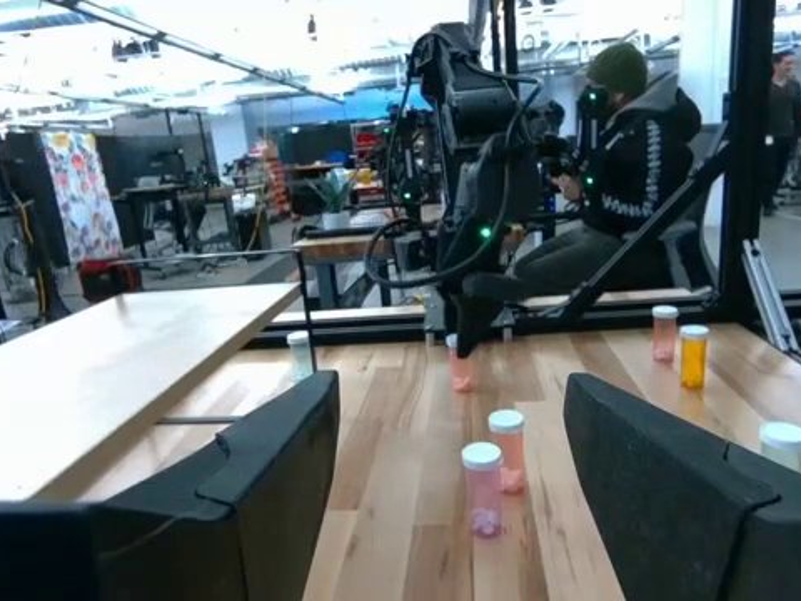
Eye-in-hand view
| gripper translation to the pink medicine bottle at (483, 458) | 35 millimeters to the right, 162 millimeters down, 206 millimeters forward |
